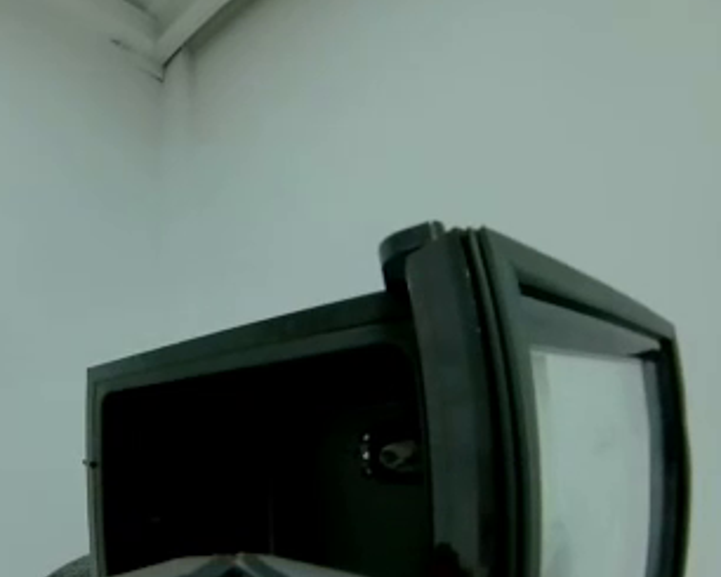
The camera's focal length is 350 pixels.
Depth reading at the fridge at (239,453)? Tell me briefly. I'd say 17.5 inches.
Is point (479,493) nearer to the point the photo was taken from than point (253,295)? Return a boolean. True
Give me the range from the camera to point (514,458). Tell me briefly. Looks like 5.1 inches.
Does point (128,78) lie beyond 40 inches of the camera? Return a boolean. True
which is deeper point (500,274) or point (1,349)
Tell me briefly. The more distant is point (1,349).
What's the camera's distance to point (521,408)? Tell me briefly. 5.4 inches, roughly.
